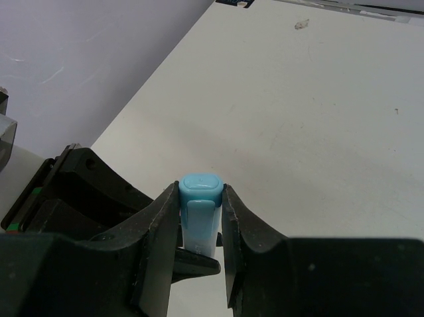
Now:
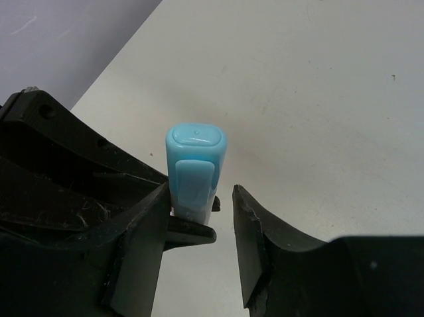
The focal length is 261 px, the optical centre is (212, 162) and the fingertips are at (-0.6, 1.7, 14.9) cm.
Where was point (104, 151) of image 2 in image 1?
[130, 194]
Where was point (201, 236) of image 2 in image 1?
[208, 267]
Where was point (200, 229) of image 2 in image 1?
[207, 261]
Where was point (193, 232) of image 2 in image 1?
[201, 264]
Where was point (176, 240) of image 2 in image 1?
[186, 271]
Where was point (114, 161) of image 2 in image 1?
[138, 203]
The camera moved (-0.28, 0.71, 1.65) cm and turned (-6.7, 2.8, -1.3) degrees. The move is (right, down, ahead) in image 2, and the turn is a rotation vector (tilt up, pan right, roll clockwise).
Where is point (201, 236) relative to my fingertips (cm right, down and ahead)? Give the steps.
Same point in image 1: (208, 267)
Lens distortion: small
Without the rotation = (208, 267) rotated by (6.7, -2.8, 1.3) degrees = (194, 233)
Shift in x = 194 - 201 = -7 px, too small to triangulate
Depth by eye ≈ 15.4 cm
Right of the camera = (x - centre x) × depth / focal length = (201 - 212) × 15.4 / 261 = -0.6 cm
Down from the camera = (y - centre y) × depth / focal length = (236 - 162) × 15.4 / 261 = 4.4 cm
From the fingertips = (right, down, depth) - fingertips = (-0.6, 4.4, 15.4) - (-0.6, 1.7, 14.9) = (0.0, 2.7, 0.5) cm
Is that point where the fingertips would close? no
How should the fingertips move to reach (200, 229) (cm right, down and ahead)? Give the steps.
Same point in image 1: (207, 261)
Lens distortion: small
Without the rotation = (207, 261) rotated by (6.7, -2.8, 1.3) degrees = (193, 227)
Shift in x = 193 - 200 = -7 px, too small to triangulate
Depth by eye ≈ 15.3 cm
Right of the camera = (x - centre x) × depth / focal length = (200 - 212) × 15.3 / 261 = -0.7 cm
Down from the camera = (y - centre y) × depth / focal length = (229 - 162) × 15.3 / 261 = 3.9 cm
From the fingertips = (right, down, depth) - fingertips = (-0.7, 3.9, 15.3) - (-0.6, 1.7, 14.9) = (-0.1, 2.2, 0.4) cm
Is that point where the fingertips would close? maybe
